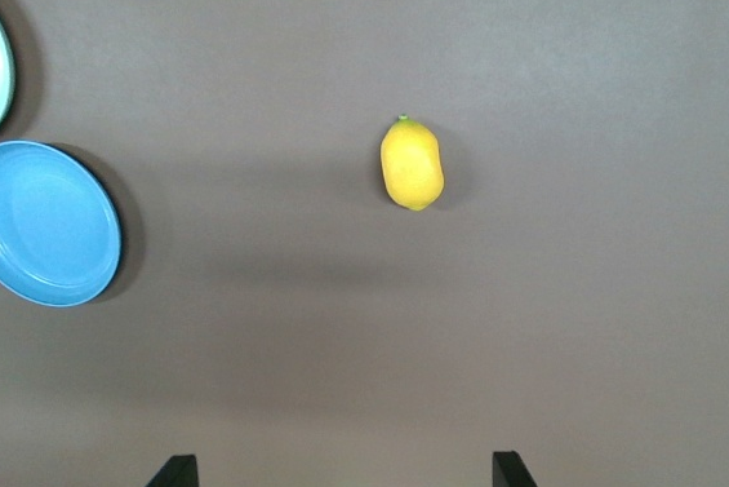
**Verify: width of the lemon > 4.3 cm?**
yep

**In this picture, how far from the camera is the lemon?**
45.9 cm

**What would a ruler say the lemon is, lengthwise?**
9.2 cm

